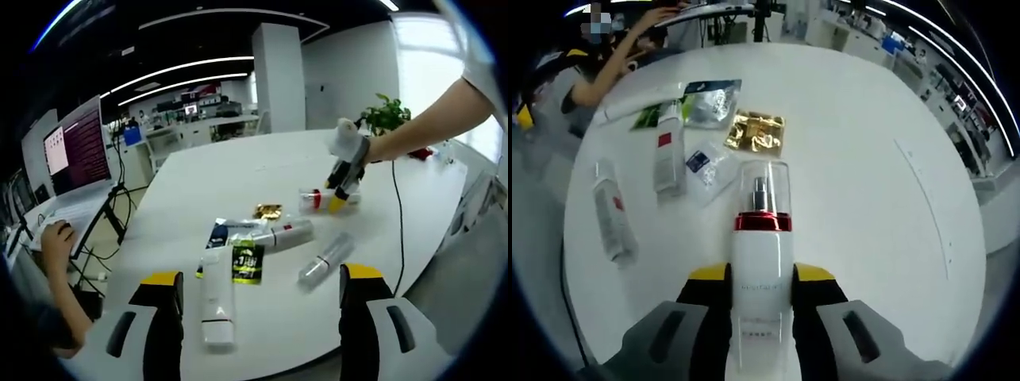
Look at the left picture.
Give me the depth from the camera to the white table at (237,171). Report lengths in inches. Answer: 26 in, roughly.
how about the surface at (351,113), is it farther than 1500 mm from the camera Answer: Yes
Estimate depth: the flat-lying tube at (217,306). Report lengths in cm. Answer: 19 cm or so.
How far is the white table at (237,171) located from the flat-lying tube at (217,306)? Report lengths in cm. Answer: ~52 cm
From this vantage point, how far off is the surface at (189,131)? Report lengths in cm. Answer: Looks like 215 cm.
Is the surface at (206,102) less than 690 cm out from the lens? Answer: Yes
